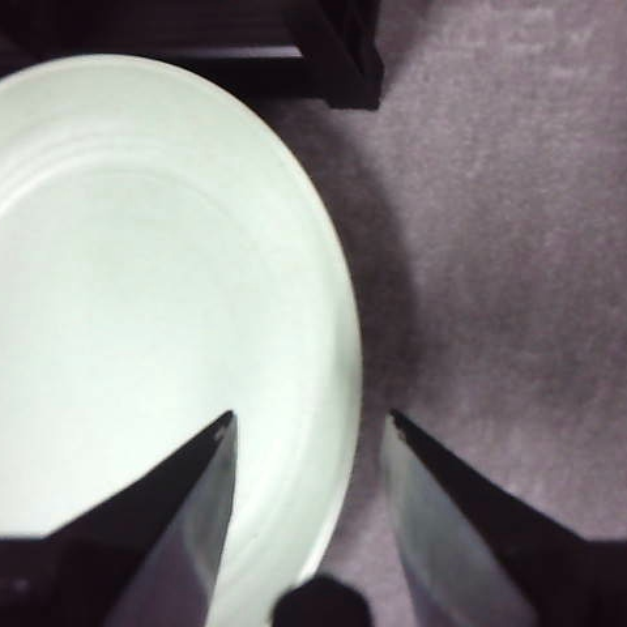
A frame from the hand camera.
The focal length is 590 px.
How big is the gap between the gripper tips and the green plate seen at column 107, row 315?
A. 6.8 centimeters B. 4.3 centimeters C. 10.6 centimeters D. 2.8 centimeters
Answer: C. 10.6 centimeters
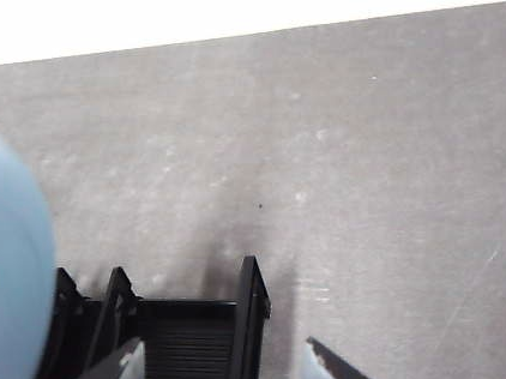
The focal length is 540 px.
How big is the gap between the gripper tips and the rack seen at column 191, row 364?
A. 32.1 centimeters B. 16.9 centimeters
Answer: A. 32.1 centimeters
